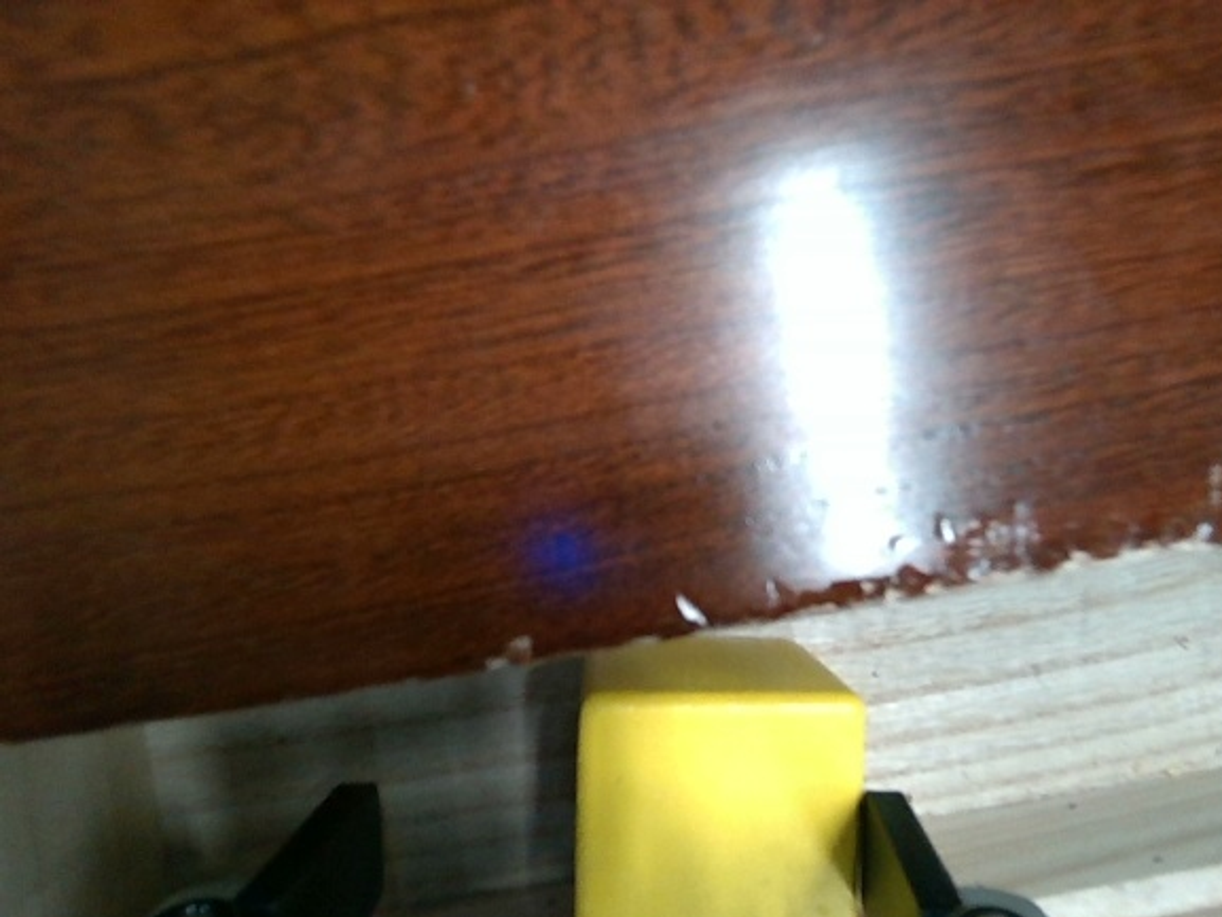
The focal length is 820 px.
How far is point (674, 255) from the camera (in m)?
0.099
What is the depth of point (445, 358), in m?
0.097
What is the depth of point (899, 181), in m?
0.102
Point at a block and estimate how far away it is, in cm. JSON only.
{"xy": [723, 746], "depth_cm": 13.9}
